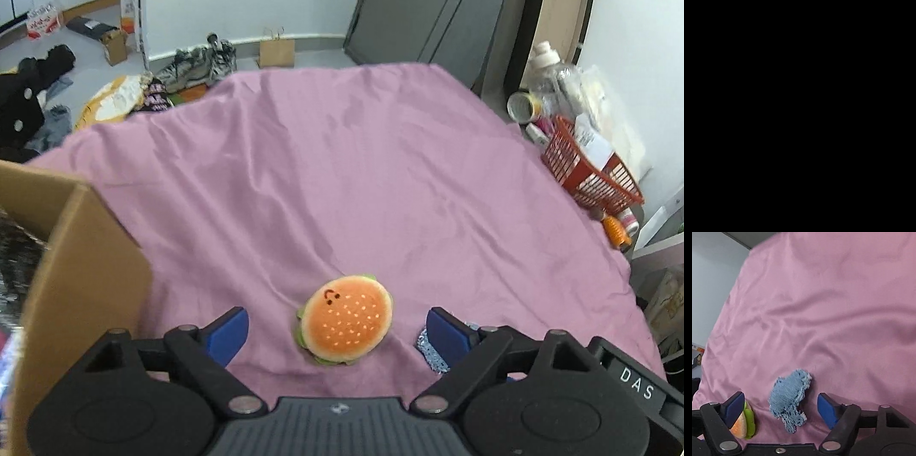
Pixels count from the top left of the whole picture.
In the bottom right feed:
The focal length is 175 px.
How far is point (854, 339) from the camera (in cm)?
14.6
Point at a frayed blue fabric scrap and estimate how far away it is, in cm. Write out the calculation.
Position in the image: (790, 398)
Edges: (785, 428), (793, 371)
Apparent size = √((793 - 785)² + (428 - 371)²) = 58 px
Actual size ≈ 6.1 cm
Distance = focal length × actual size / apparent size = 175 × 6.1 / 58 = 18.4 cm
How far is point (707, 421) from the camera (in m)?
0.073
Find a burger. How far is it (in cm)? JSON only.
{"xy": [745, 422], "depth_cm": 20.5}
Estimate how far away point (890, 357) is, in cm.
11.6
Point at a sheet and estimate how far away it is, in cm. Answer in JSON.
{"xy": [857, 303], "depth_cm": 15.3}
